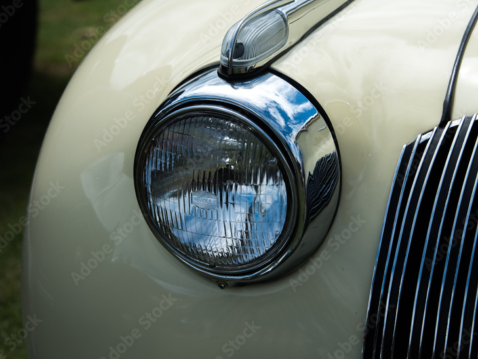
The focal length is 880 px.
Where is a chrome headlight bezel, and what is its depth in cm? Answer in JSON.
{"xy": [282, 140], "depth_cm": 82.7}
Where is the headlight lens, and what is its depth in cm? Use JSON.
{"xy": [239, 177], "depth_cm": 84.4}
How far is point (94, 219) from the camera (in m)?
0.938
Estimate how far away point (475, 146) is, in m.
0.872
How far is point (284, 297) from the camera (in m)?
0.873
